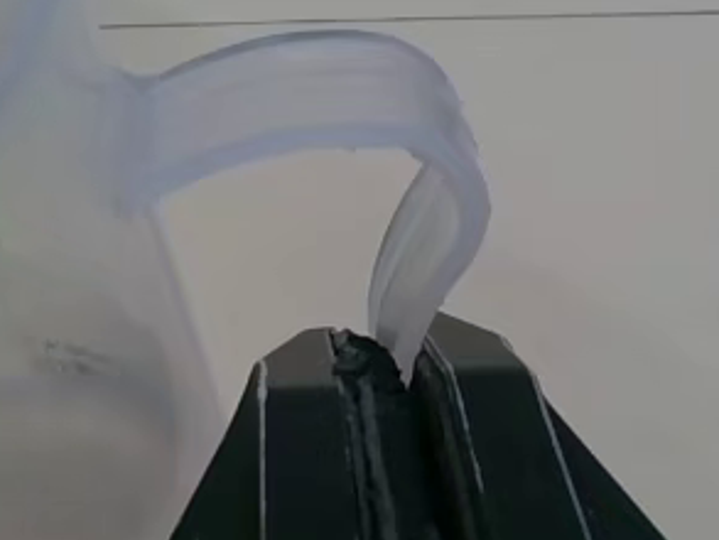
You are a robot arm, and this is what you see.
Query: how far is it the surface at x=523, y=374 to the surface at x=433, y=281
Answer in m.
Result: 0.015m
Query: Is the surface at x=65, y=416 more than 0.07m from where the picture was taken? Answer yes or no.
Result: yes
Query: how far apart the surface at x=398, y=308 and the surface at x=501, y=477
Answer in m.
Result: 0.022m
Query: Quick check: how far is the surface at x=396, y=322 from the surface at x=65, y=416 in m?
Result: 0.095m
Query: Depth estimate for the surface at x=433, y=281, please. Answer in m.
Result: 0.084m
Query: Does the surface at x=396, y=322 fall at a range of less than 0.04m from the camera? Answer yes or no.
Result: no
